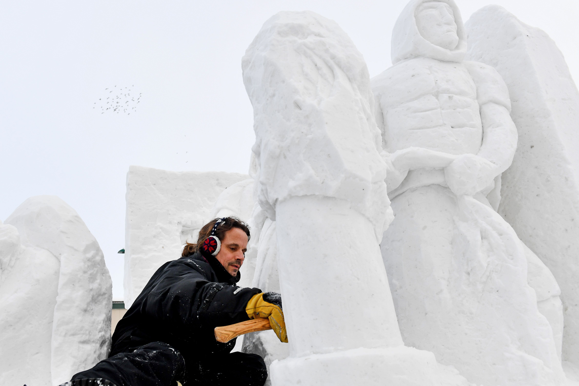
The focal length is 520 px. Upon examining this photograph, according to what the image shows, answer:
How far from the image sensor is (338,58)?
6.90 ft

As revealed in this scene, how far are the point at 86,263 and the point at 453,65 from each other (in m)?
2.19

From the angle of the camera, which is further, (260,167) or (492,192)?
(492,192)

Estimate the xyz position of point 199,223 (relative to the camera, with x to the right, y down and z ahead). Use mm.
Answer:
(-1296, 440, 7474)

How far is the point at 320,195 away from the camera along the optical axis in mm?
1904

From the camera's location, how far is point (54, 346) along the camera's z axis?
216 cm

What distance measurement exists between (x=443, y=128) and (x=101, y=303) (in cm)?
188

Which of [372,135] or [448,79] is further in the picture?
[448,79]

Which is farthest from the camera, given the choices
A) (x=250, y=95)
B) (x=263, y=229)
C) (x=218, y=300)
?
(x=263, y=229)

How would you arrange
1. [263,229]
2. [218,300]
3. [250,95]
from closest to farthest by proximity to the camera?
[218,300]
[250,95]
[263,229]

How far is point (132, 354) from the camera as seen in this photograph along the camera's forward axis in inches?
72.8

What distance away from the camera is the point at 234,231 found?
2430 mm

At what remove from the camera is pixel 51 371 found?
214 cm

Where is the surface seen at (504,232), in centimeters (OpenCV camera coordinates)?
(98, 18, 244)

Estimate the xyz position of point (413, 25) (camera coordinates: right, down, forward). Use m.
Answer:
(0.69, -0.93, 2.97)

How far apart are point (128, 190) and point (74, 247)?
5.08m

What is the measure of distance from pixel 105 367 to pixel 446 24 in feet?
8.24

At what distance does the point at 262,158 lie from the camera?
2.04 meters

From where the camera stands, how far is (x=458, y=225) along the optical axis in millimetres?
2518

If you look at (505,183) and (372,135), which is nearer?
(372,135)

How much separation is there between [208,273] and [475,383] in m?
1.23

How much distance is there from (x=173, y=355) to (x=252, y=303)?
35cm

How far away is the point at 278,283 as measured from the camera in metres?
2.51
